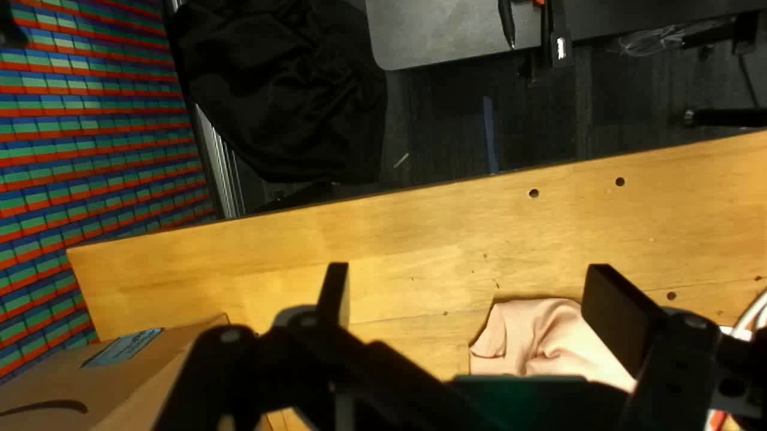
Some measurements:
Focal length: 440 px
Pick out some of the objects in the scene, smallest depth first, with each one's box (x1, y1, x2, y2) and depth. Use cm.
1. cardboard box: [0, 314, 228, 431], 42.2 cm
2. pink cloth: [470, 299, 635, 392], 45.7 cm
3. black fabric: [169, 0, 386, 183], 131.2 cm

